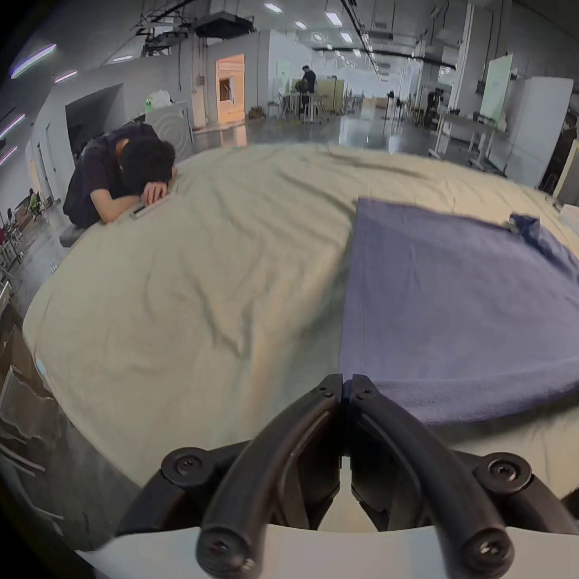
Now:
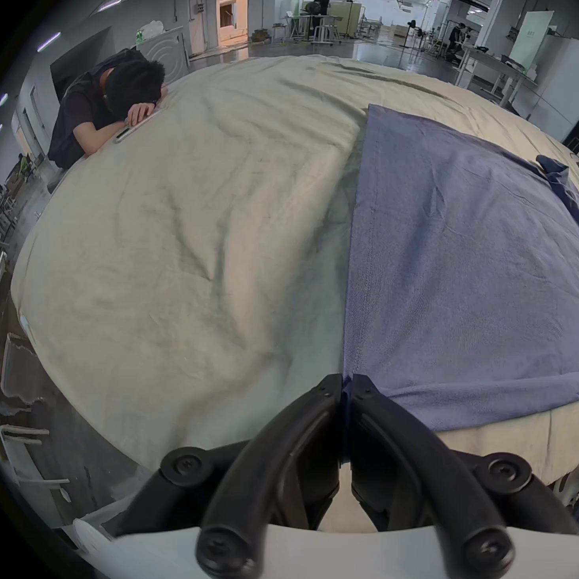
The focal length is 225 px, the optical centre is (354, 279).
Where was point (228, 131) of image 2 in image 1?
[241, 228]
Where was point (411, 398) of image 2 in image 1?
hidden
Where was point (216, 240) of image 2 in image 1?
[243, 328]
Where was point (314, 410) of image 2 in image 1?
on the gripper
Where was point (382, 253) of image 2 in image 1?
[375, 334]
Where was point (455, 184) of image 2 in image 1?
[432, 265]
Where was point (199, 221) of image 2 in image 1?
[226, 311]
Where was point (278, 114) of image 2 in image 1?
[281, 212]
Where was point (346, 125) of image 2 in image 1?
[339, 221]
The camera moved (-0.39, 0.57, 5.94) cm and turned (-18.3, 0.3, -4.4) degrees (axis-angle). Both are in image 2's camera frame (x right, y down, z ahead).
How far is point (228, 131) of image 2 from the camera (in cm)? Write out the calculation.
Match in image 1: (241, 228)
Lens distortion: too large to triangulate
Depth ~ 26.6 cm
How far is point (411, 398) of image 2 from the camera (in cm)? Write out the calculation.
Match in image 1: hidden, so can't triangulate
Depth ~ 14.8 cm
